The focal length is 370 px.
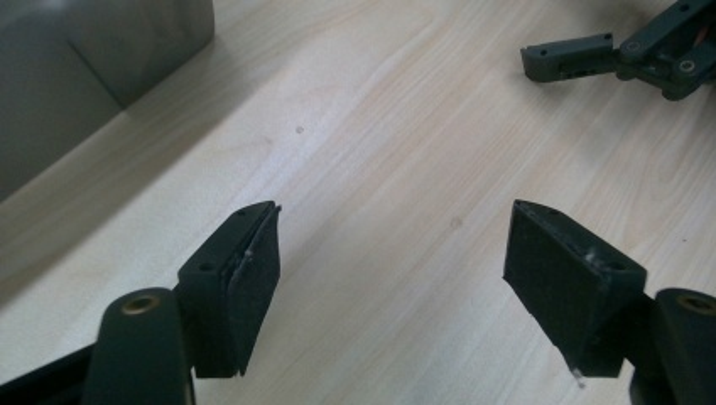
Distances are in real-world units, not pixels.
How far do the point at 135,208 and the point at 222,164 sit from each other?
37 mm

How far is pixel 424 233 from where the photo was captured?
0.17 metres

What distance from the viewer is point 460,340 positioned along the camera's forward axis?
0.16 metres

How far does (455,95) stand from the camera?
19.1cm

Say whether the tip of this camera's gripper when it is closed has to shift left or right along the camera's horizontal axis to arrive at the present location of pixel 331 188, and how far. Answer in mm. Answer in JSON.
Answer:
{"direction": "left", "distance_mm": 21}

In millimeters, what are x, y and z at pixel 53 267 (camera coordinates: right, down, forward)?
(-111, 24, 132)

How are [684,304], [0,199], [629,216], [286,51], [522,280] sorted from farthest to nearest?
[629,216] → [286,51] → [0,199] → [522,280] → [684,304]

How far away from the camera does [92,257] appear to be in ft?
0.45

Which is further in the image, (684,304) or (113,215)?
(113,215)

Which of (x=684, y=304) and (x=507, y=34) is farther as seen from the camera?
(x=507, y=34)

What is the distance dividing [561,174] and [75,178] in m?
0.23

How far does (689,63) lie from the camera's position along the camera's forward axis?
0.15m

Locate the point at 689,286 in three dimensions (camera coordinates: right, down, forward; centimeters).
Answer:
(18.3, 4.6, 20.1)

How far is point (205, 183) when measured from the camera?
15.1 centimetres

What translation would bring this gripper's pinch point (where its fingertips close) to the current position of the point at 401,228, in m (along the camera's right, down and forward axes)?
(0.010, 0.004, 0.054)

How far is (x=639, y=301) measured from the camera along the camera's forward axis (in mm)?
66

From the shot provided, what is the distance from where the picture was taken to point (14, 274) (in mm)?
129

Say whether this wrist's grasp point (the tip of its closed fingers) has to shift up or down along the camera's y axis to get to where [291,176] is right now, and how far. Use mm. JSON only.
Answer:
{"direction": "up", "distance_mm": 19}

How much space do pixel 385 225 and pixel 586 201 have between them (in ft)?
0.38

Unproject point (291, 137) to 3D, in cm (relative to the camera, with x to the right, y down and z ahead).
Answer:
(-3.0, -2.9, 16.4)

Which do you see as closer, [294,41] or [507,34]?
[294,41]

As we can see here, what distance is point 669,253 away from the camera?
202mm

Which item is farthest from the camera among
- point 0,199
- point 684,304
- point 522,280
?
point 0,199

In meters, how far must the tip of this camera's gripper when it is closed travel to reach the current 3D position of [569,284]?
0.05

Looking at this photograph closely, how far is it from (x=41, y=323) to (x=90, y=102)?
0.08 meters

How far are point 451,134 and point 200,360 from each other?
0.15 meters

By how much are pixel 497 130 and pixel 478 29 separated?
60 mm
